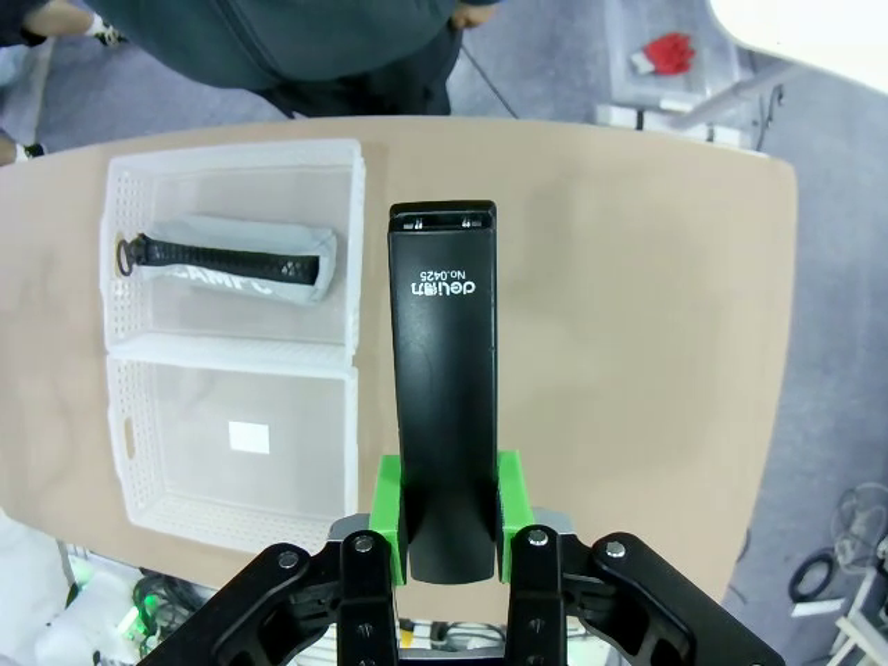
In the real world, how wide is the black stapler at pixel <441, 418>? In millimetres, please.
24

